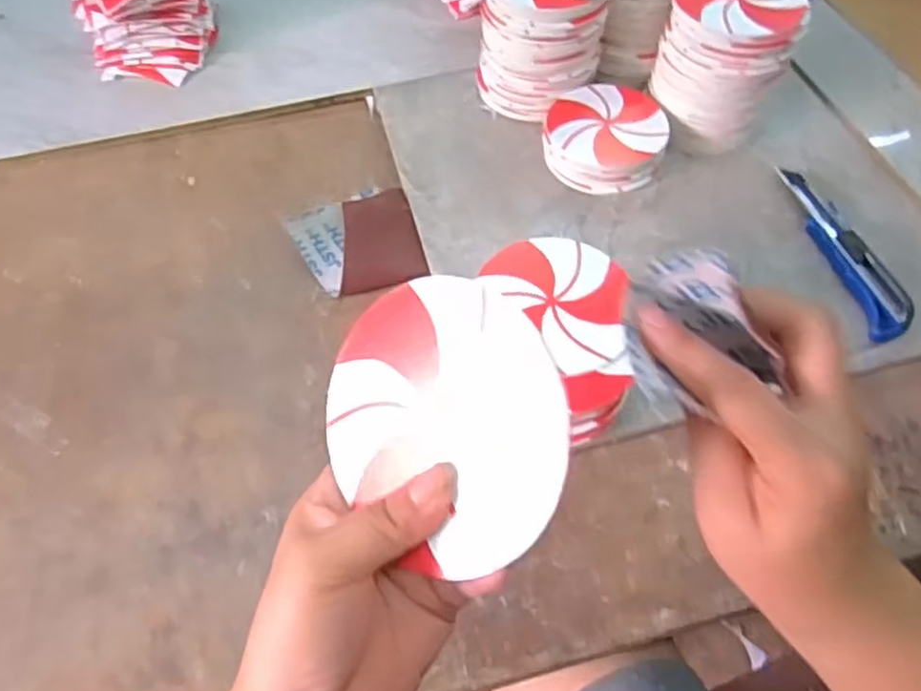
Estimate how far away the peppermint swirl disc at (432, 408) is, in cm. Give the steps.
Edges: (447, 275), (447, 581)
Actual size across the view ≈ 10.7 cm
Size in pixels = 581 − 275 = 306 px
Focal length ≈ 720 px
Depth = focal length × actual size ÷ size in pixels = 720 × 10.7 ÷ 306 = 25.2 cm
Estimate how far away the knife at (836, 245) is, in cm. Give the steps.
Edges: (795, 171), (895, 340)
Actual size across the view ≈ 15.2 cm
Size in pixels = √((895 − 795)² + (340 − 171)²) = 196 px
Depth = focal length × actual size ÷ size in pixels = 720 × 15.2 ÷ 196 = 55.8 cm
